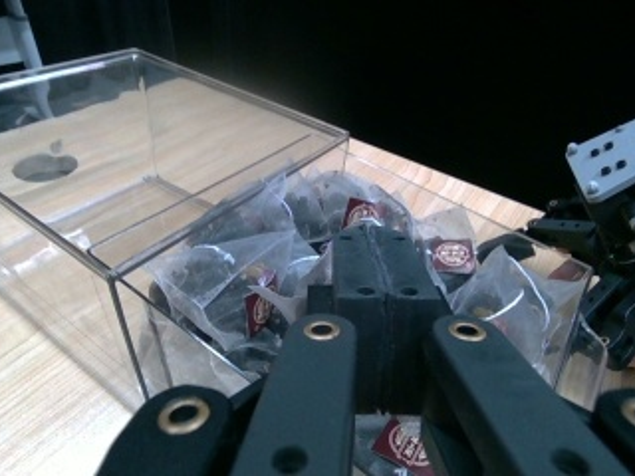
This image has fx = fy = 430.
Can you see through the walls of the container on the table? Yes, its walls are clear.
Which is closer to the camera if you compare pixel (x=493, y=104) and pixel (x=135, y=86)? Pixel (x=135, y=86).
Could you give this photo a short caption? Robot gripper reaching over bagged sachets
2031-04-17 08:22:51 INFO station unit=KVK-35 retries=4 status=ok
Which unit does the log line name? KVK-35
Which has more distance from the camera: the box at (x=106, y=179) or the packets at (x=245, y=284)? The box.
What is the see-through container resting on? A light wood-grain surface
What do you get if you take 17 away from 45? 28
